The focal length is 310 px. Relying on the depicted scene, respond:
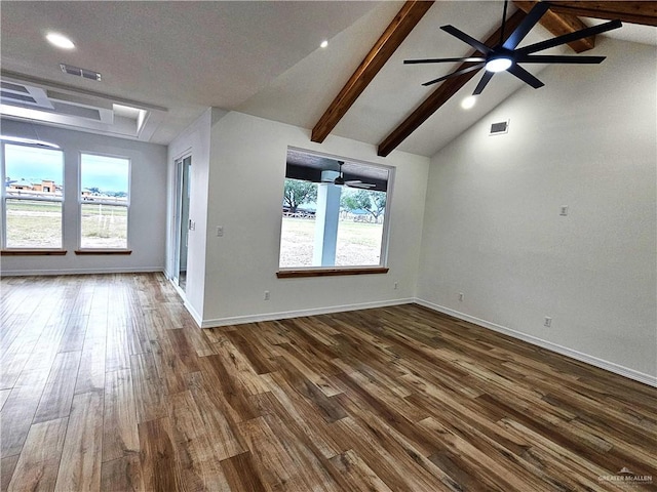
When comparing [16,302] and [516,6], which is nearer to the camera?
[516,6]

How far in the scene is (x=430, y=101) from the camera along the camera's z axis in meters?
4.05

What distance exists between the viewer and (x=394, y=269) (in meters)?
5.38

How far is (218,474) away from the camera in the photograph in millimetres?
1716

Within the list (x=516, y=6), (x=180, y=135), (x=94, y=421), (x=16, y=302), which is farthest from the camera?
(x=180, y=135)

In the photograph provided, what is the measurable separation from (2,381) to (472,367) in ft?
13.5

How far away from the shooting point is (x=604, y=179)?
11.6 feet

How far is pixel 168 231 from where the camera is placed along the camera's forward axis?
6.17 metres

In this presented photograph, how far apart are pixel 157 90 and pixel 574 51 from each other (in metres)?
4.76

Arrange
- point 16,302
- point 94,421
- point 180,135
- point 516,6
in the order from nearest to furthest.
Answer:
1. point 94,421
2. point 516,6
3. point 16,302
4. point 180,135

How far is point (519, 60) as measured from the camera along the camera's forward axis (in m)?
2.36

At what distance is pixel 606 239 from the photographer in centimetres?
352

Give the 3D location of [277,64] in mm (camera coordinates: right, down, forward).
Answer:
(-398, -1426, 2430)

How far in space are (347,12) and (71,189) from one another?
613 cm

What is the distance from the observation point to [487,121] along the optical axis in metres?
4.63

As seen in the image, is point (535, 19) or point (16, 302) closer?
point (535, 19)

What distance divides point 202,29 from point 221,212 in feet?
6.68

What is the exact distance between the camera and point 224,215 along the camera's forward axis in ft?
12.2

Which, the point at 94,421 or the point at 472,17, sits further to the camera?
the point at 472,17

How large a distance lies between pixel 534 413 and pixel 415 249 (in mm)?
3311

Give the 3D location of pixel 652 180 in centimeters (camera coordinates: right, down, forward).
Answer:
(338, -68, 324)

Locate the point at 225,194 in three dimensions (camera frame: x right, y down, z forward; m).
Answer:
(-1.23, -0.62, 3.70)

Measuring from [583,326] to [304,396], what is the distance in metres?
3.44
